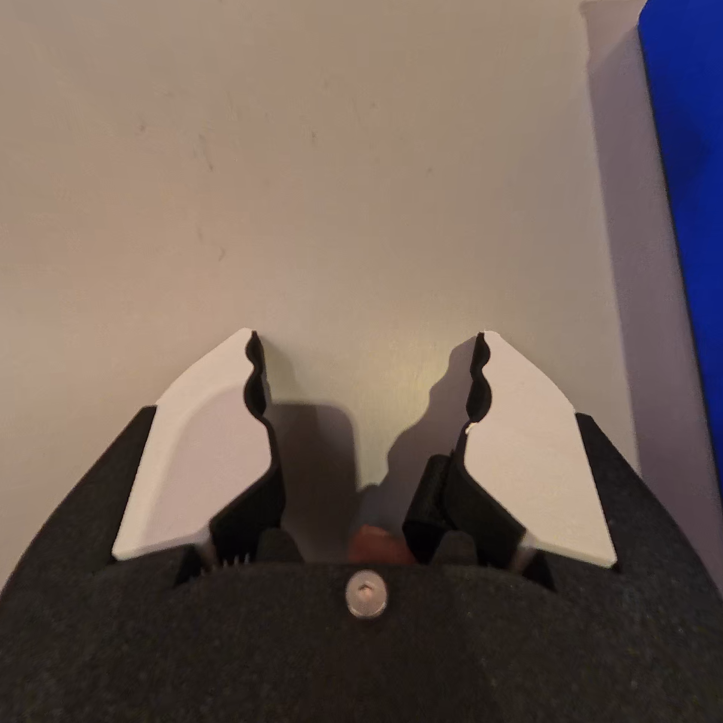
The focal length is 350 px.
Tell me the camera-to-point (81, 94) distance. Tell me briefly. 6 in or so.
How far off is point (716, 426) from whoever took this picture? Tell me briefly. 5 in, roughly.
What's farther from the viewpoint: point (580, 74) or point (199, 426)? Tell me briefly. My answer is point (580, 74).
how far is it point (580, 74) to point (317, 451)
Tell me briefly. approx 8 in
